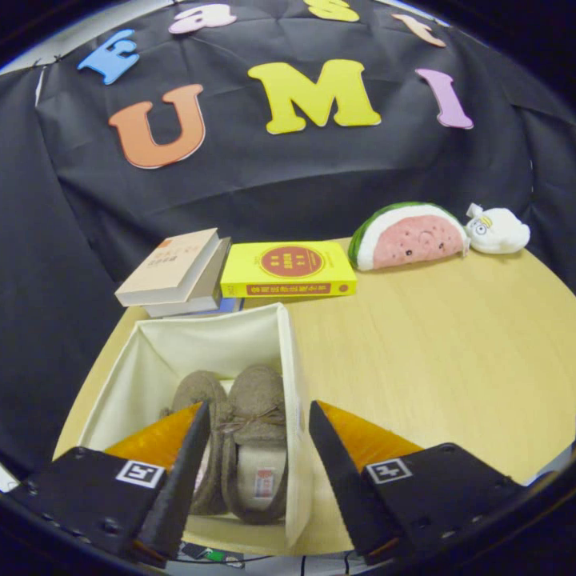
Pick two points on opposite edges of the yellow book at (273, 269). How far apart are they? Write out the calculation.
Actual size ≈ 25.9 cm
Endpoints: (223, 271), (351, 267)
Size in the image = √((351 − 223)² + (271 − 267)²) = 128 px
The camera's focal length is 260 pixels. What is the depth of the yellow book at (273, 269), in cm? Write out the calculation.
Distance = focal length × actual size / size in the image = 260 × 25.9 / 128 = 52.6 cm
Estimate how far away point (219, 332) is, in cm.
27.9
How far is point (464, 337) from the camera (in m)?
0.325
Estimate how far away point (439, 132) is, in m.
0.541
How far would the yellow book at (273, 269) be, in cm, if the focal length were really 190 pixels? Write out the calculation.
Distance = focal length × actual size / size in the image = 190 × 25.9 / 128 = 38.4 cm
